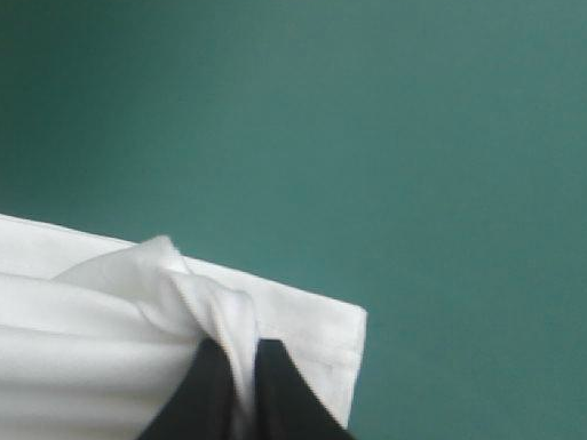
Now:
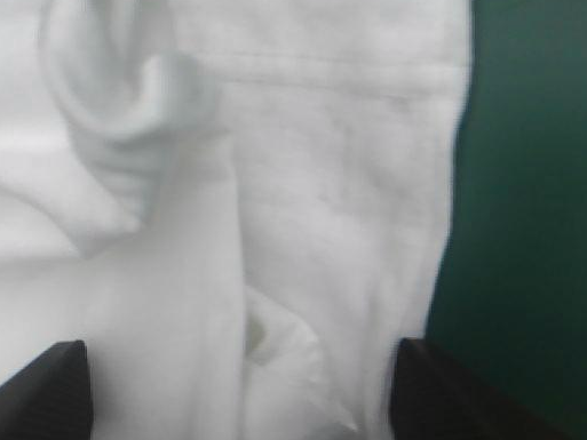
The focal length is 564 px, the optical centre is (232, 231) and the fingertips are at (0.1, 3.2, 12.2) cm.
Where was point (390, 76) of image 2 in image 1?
[327, 352]
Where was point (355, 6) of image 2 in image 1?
[314, 308]
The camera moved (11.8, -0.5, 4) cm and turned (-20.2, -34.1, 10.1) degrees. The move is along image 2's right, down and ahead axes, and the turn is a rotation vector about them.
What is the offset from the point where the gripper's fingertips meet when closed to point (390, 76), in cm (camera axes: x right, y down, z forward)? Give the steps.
Same point in image 1: (327, 352)
Lens distortion: small
With the camera's turn undone = (327, 352) rotated by (20.2, 34.1, -10.1) degrees = (779, 88)
Parallax in x = 779 - 390 = 389 px
Pixels from centre = 779 - 232 = 547 px
Depth = (focal length · move right - pixels from centre · move ahead) / parallax = (564 · 11.8 - 547 · 4) / 389 = (6655.2 - 2188) / 389 = 4467.2 / 389 = 11.5 cm
Right of the camera = (x - centre x) · depth / focal length = (390 - 232) · 11.5 / 564 = 3.2 cm
Down from the camera = (y - centre y) · depth / focal length = (76 - 231) · 11.5 / 564 = -3.2 cm
Offset = (right, down, depth) - fingertips = (3.2, -3.2, 11.5) - (0.1, 3.2, 12.2) = (3.1, -6.4, -0.7) cm
Would the fingertips close on that exact spot? no
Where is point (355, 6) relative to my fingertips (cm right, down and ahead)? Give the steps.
Same point in image 1: (314, 308)
Lens distortion: small
With the camera's turn undone = (314, 308) rotated by (20.2, 34.1, -10.1) degrees = (754, 32)
Parallax in x = 754 - 355 = 399 px
Pixels from centre = 754 - 232 = 522 px
Depth = (focal length · move right - pixels from centre · move ahead) / parallax = (564 · 11.8 - 522 · 4) / 399 = (6655.2 - 2088) / 399 = 4567.2 / 399 = 11.4 cm
Right of the camera = (x - centre x) · depth / focal length = (355 - 232) · 11.4 / 564 = 2.5 cm
Down from the camera = (y - centre y) · depth / focal length = (6 - 231) · 11.4 / 564 = -4.5 cm
Offset = (right, down, depth) - fingertips = (2.5, -4.5, 11.4) - (0.1, 3.2, 12.2) = (2.4, -7.7, -0.8) cm
Would the fingertips close on that exact spot? no
